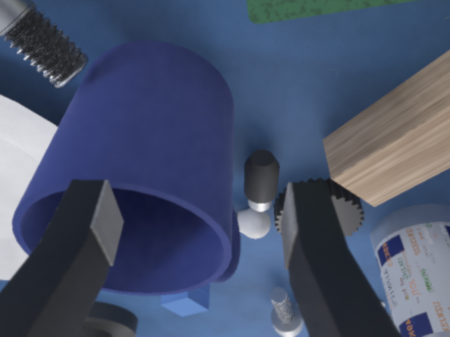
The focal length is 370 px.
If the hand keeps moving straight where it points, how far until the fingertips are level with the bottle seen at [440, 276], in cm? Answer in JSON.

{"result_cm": 3.6}

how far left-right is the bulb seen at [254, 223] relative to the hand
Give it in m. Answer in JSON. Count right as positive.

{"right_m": 0.028}

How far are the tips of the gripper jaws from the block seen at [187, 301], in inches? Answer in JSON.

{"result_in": 9.1}

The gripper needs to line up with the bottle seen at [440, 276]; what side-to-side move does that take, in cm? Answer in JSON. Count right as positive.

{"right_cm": 13.7}

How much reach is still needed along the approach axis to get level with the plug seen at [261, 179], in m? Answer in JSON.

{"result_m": 0.069}

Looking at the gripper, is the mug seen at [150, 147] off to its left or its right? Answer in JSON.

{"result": "left"}

